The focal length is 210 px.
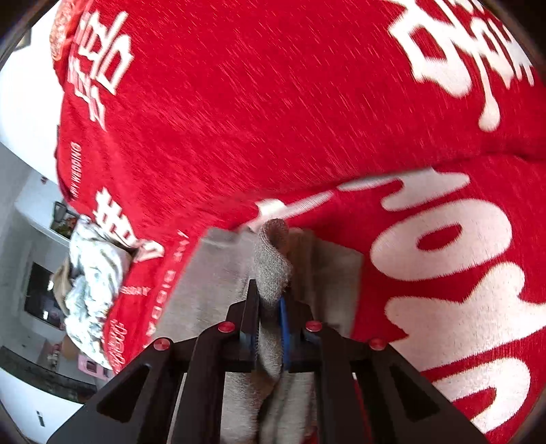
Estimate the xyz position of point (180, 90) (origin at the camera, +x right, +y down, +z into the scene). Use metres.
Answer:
(-0.096, -0.156, 0.176)

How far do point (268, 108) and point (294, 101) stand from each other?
0.081 ft

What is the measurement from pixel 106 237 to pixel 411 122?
96.0cm

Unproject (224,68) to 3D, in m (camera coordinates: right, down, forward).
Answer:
(-0.041, -0.152, 0.147)

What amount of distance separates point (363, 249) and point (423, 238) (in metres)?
0.050

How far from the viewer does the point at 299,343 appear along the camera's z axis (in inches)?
2.76

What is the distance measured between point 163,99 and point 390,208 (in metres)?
0.267

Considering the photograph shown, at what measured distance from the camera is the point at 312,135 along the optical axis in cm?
17.1

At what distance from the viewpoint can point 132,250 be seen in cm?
69.7

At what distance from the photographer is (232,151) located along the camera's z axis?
0.679ft

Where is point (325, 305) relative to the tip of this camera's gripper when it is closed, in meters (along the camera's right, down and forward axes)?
(0.041, 0.016, 0.017)

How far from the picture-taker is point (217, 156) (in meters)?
0.218

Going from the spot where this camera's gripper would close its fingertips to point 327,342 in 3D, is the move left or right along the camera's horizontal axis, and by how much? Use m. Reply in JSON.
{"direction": "right", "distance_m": 0.020}

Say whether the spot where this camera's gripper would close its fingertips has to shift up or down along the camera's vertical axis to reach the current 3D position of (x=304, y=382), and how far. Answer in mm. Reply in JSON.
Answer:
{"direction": "down", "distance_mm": 51}

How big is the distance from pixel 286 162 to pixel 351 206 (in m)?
0.077

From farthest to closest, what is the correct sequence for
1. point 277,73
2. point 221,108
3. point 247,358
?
1. point 221,108
2. point 277,73
3. point 247,358

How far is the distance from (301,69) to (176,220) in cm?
33.9

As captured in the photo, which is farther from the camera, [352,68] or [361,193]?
[361,193]

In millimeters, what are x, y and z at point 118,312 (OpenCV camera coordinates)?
(-487, 253, 526)

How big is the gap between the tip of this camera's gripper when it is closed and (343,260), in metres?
0.069

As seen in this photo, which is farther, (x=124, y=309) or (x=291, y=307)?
(x=124, y=309)

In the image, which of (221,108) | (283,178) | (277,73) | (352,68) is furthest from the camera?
(283,178)

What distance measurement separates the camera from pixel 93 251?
1.915ft

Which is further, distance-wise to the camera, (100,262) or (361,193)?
(100,262)

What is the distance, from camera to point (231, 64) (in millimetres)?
143

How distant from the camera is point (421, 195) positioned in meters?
0.144

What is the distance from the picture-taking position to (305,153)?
7.40 inches
